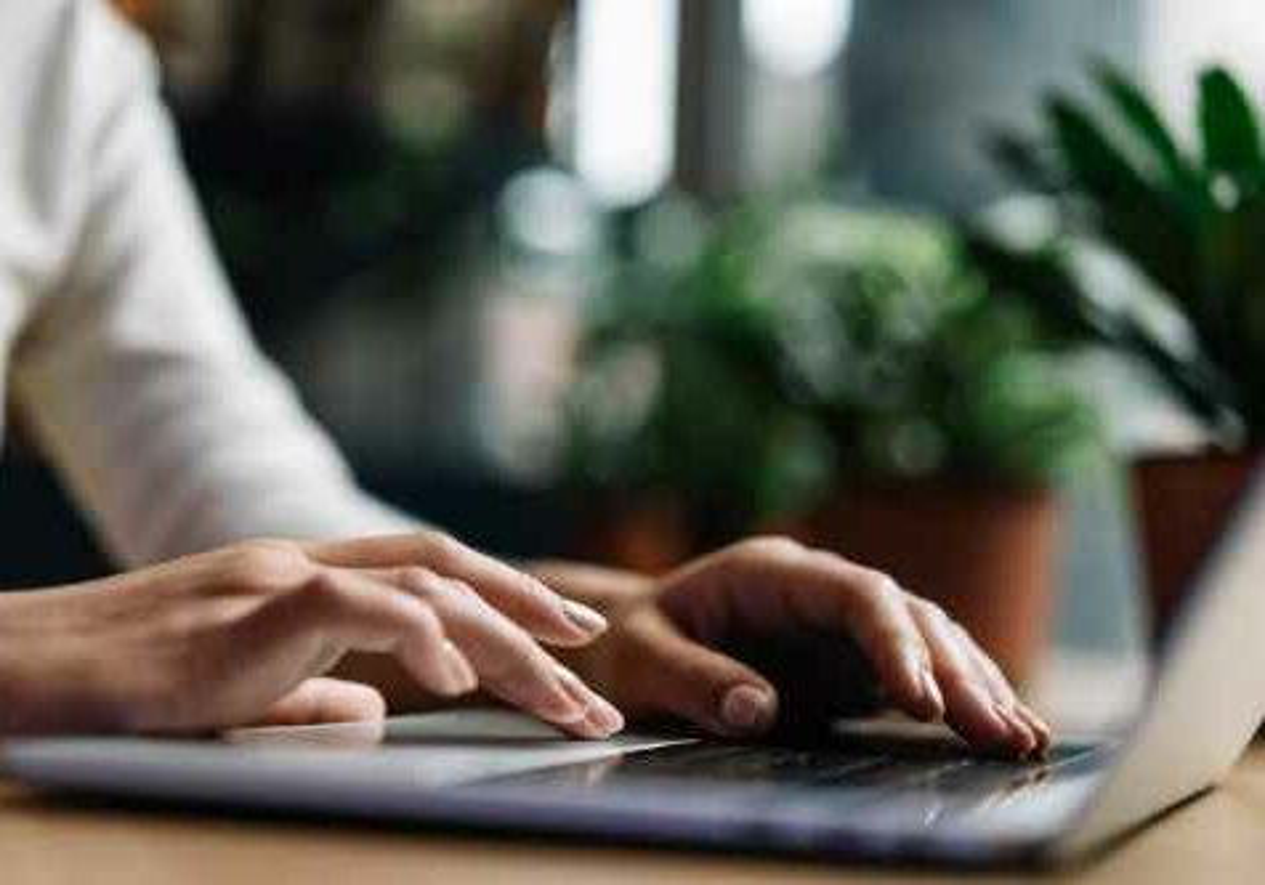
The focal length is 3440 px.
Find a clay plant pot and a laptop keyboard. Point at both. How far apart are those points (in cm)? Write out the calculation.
Clay plant pot: pixel (960, 556), depth ≈ 148.3 cm
Laptop keyboard: pixel (835, 772), depth ≈ 77.4 cm
Gap in the image plane ≈ 9.9 cm
Depth gap = 148.3 − 77.4 = 70.9 cm
Distance = √(gap in the image plane² + depth gap²) = √(9.9² + 70.9²) = 71.6 cm
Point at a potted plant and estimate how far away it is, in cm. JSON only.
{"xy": [843, 410], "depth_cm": 157.2}
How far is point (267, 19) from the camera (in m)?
2.126
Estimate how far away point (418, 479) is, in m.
2.041
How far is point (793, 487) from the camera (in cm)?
172.9
